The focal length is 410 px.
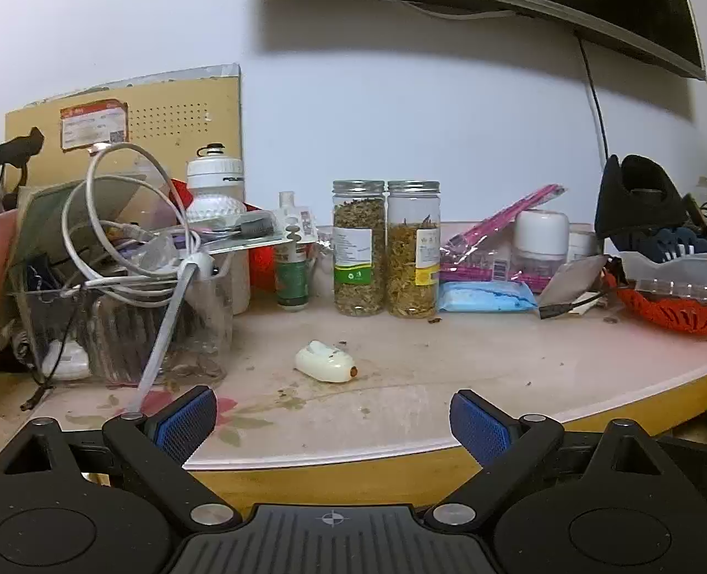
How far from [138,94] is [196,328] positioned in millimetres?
398

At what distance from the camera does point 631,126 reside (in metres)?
0.662

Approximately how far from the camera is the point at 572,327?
1.354 ft

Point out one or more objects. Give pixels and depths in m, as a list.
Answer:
- desk (445, 380): 0.313 m

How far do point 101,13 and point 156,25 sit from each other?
113 millimetres

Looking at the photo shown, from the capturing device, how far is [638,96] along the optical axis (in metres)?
0.649

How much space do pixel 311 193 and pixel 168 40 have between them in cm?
33.9

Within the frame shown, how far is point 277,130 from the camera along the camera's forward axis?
56.7 cm

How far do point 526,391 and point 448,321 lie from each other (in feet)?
0.532

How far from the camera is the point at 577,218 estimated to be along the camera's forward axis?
0.682 m

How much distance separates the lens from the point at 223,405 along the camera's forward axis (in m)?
0.277

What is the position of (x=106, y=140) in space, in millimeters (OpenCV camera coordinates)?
(-348, -214, 481)

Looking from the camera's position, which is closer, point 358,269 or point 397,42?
point 358,269

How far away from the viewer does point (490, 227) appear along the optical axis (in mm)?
551

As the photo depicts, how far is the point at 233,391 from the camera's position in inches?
11.61

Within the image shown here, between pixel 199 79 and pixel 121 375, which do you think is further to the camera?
pixel 199 79

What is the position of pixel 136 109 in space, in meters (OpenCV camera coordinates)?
(-0.306, -0.257, 0.488)

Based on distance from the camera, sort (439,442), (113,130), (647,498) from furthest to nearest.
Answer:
(113,130), (439,442), (647,498)
